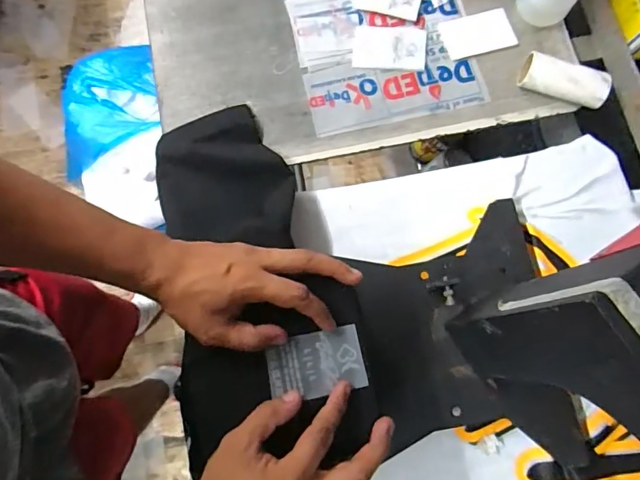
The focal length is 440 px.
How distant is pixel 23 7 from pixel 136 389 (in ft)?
4.706

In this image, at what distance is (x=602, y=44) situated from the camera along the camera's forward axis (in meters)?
0.610

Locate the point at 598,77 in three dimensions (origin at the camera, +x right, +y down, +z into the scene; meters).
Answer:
(0.348, -0.203, 0.550)

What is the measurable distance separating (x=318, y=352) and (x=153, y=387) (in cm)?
85.6

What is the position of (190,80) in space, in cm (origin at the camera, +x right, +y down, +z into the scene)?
(-17.3, -21.2, 58.8)

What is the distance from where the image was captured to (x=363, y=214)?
0.541 metres

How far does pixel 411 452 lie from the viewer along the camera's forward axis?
0.485 meters

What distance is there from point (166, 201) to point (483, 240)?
0.380 metres

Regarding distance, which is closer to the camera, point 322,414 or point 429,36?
point 322,414

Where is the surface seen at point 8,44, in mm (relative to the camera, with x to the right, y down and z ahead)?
(-1033, -649, 1463)

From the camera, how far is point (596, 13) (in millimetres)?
610

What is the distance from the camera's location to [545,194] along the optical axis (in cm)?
54.8

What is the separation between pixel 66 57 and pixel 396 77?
55.46 inches

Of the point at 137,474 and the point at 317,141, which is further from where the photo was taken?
the point at 137,474

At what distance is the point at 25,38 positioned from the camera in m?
1.493

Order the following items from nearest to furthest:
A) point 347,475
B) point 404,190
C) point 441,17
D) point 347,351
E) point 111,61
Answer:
1. point 347,475
2. point 347,351
3. point 404,190
4. point 441,17
5. point 111,61

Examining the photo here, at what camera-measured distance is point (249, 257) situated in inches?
14.72

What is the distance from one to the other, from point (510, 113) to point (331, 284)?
0.360 metres

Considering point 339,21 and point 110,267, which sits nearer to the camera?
point 110,267

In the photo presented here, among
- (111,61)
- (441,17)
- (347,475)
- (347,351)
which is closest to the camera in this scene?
(347,475)

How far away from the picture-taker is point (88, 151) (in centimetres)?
111.4

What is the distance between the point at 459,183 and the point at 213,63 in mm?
363

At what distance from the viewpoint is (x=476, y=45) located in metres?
0.594
